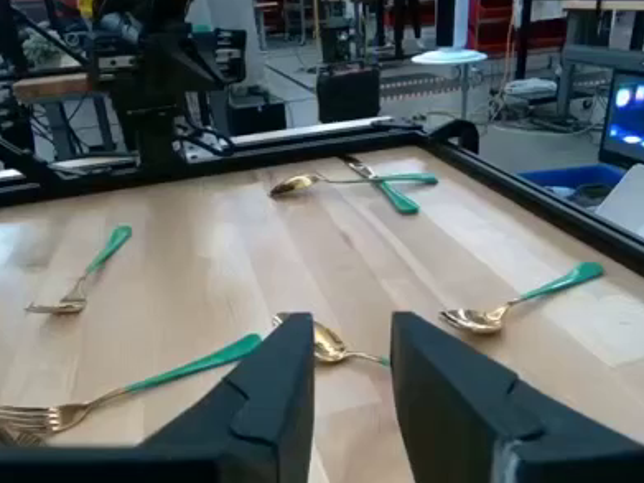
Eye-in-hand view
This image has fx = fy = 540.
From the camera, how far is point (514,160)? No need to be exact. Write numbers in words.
three hundred fifteen centimetres
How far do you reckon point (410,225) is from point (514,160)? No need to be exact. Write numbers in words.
two hundred eighty-six centimetres
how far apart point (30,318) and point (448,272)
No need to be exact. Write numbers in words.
thirty-three centimetres
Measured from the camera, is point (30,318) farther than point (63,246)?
no
